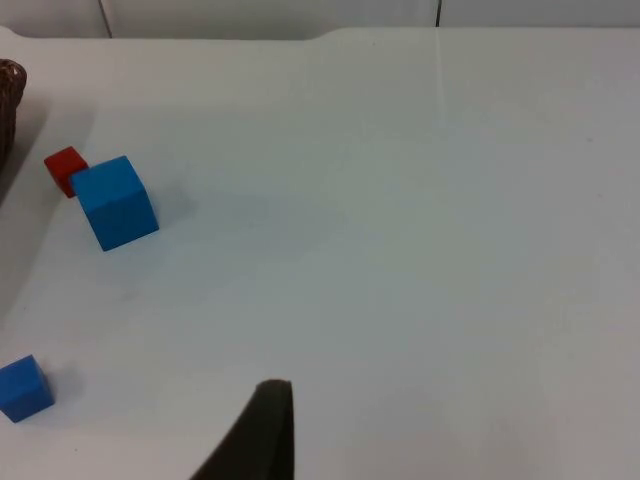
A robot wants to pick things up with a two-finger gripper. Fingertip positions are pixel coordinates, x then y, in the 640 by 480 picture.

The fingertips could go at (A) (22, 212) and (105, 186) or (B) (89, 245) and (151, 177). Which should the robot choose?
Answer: B

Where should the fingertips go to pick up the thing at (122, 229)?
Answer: [[73, 224], [156, 192]]

